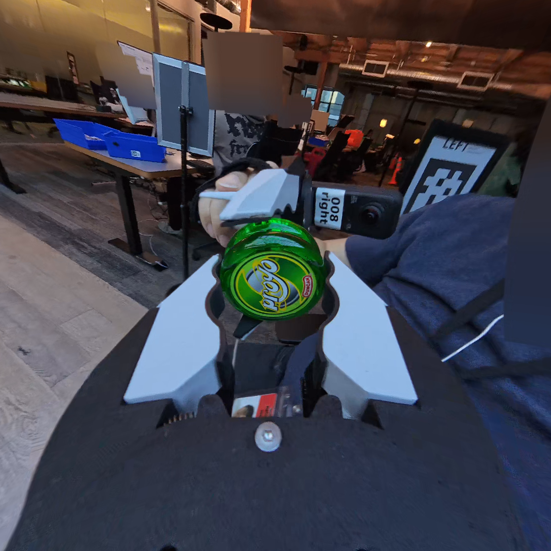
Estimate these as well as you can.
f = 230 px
Question: Report the point-to-point distance between the green yoyo at pixel (x=273, y=275) and the spot at pixel (x=343, y=244). [m]
Answer: It's about 0.317 meters.

Question: how far is it the spot at pixel (x=447, y=383) to the spot at pixel (x=333, y=174)
[m]
Answer: Close to 5.391 meters.

Question: If you measured from the camera, how much farther would the spot at pixel (x=333, y=174) be than the green yoyo at pixel (x=273, y=275)? [m]
Answer: It's 4.743 meters deeper.

